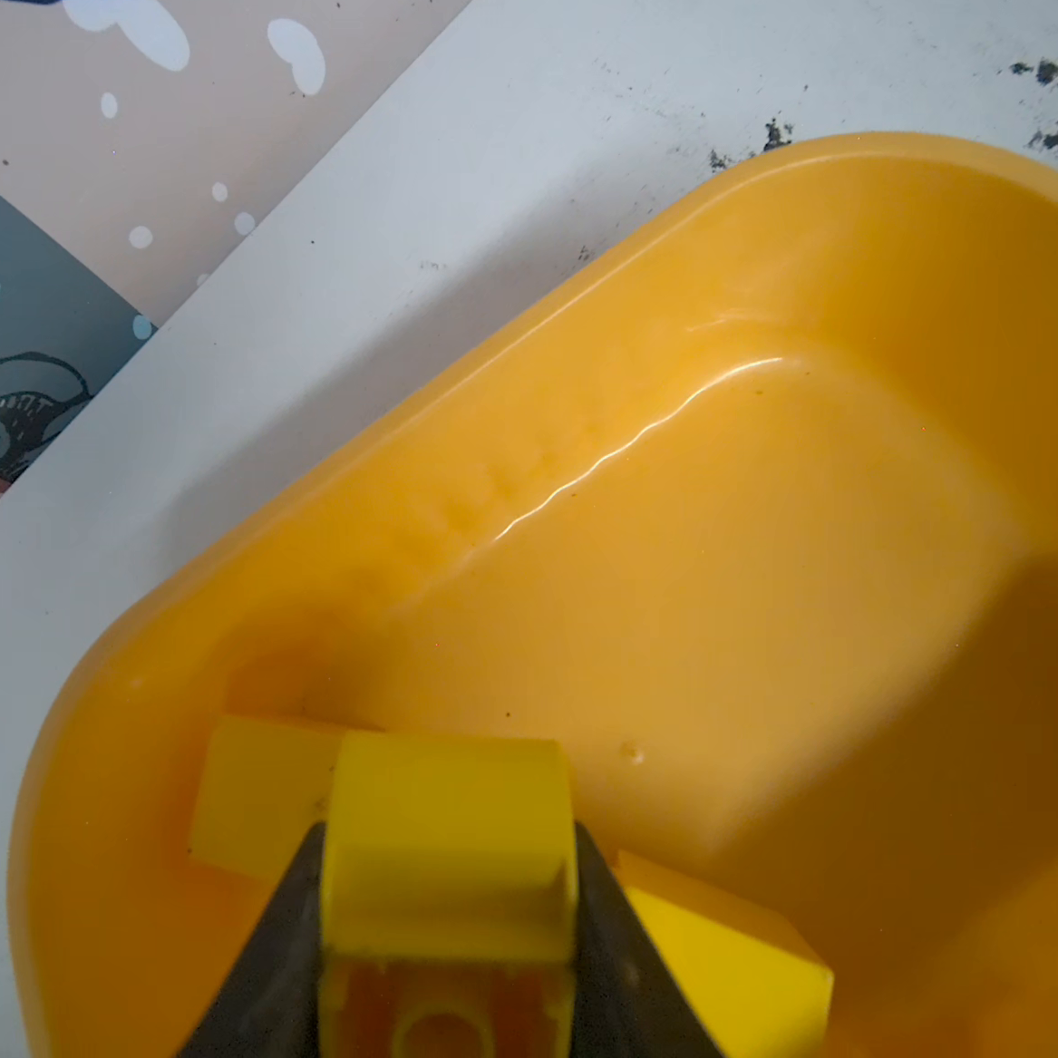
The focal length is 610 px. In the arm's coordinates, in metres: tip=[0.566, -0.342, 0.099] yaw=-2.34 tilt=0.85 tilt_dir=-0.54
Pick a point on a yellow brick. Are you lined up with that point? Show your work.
Yellow brick: at (453, 788)
Going straight down, the gripper lands at: (438, 855)
Error right in the image ≈ 0.007 m
Error up in the image ≈ 0.009 m
Image right, in the arm's axes = (cos(yaw), sin(yaw)) = (cos(-2.34), sin(-2.34)) = (-0.696, -0.718)
Image up, in the arm's axes = (-sin(yaw), cos(yaw)) = (0.718, -0.696)
Move = error right · image right + error up · image up = 0.007 · (-0.696, -0.718) + 0.009 · (0.718, -0.696) = (0.002, -0.011) m
Goal = tip + move = (0.566, -0.342) + (0.002, -0.011) = (0.568, -0.353) m
Distance to move = √(0.002² + (-0.011)²) = 0.011 m
Lined up (within 0.02 m)? 0.011 < 0.02, so yes
